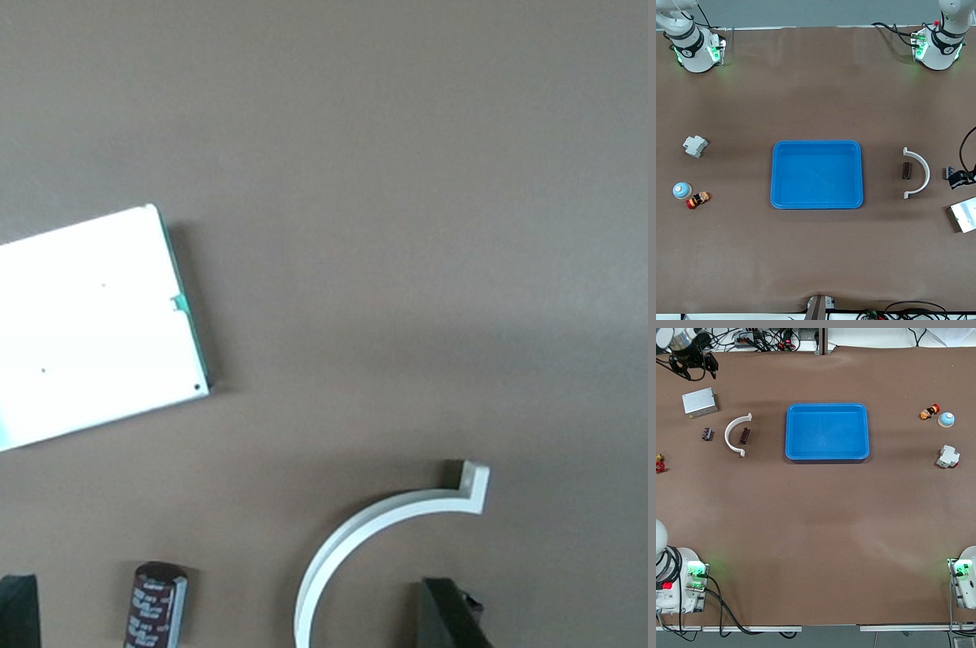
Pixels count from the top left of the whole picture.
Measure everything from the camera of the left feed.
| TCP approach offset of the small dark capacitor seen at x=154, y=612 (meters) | 0.182 |
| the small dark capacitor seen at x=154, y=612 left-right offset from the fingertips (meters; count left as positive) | +0.053 |
